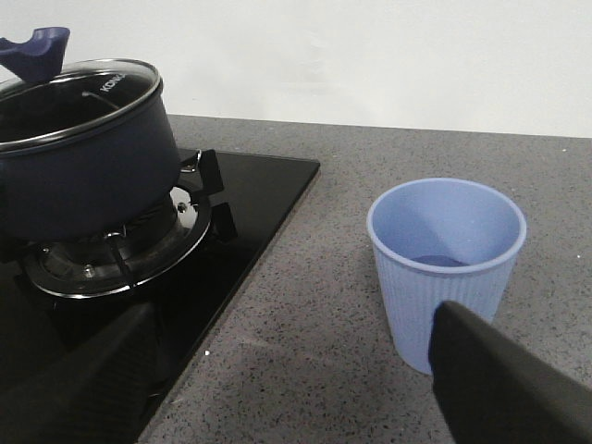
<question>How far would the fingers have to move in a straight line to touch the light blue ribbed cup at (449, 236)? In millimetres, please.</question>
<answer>About 208 mm.</answer>
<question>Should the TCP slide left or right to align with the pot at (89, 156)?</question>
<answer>Easy: left.</answer>
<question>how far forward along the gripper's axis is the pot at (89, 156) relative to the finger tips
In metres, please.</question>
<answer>Looks like 0.213 m.</answer>
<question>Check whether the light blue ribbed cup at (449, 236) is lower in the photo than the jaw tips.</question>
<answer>No.</answer>
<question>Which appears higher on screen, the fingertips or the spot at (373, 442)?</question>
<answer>The fingertips are higher in the picture.</answer>
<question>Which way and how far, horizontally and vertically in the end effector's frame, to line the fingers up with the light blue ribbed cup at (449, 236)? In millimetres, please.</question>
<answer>Move the gripper 101 mm to the right and 49 mm down.</answer>
